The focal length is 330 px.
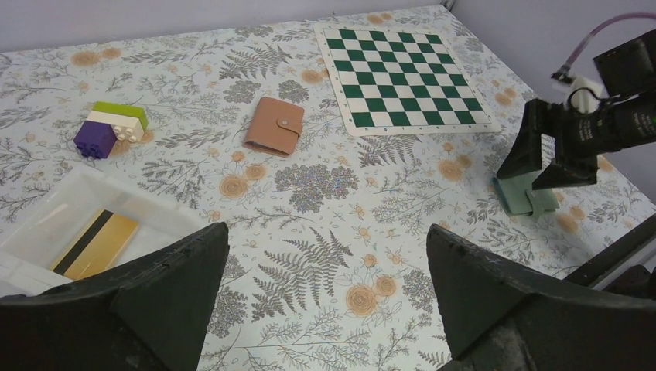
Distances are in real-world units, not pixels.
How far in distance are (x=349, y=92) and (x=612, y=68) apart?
0.390 meters

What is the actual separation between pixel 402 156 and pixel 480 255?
1.599 ft

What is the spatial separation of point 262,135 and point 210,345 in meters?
0.301

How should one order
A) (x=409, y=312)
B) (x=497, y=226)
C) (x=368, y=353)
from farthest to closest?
(x=497, y=226), (x=409, y=312), (x=368, y=353)

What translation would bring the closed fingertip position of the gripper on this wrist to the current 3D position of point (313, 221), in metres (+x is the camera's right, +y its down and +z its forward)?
(-0.020, 0.027, 0.325)

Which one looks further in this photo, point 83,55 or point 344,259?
point 83,55

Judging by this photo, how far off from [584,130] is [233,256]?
0.480 metres

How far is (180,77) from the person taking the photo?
573 millimetres

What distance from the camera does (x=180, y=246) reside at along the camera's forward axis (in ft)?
0.362

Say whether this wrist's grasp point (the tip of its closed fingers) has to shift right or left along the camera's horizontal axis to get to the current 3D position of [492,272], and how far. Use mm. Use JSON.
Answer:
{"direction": "right", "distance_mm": 46}

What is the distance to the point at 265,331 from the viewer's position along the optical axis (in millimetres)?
385

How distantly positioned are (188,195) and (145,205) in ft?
0.288

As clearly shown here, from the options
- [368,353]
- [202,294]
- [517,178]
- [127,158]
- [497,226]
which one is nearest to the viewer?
[202,294]

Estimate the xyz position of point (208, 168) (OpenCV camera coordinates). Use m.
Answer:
(-0.178, -0.031, 0.487)

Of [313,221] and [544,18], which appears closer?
[313,221]

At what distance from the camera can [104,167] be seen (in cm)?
45.5

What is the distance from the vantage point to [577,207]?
0.596 metres

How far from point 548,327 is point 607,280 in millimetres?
617

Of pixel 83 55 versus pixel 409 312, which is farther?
pixel 83 55

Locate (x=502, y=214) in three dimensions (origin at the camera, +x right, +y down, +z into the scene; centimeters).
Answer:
(28.8, 4.2, 55.2)

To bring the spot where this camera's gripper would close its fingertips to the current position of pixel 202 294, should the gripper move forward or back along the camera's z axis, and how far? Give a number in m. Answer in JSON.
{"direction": "back", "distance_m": 0.030}

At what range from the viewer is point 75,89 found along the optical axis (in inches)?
20.32

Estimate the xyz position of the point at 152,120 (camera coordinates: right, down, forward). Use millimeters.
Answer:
(-275, -107, 513)

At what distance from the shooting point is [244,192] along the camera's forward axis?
477mm

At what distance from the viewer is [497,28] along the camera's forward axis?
83.5 cm

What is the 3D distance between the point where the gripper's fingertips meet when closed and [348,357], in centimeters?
29.9

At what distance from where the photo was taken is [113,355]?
0.071 meters
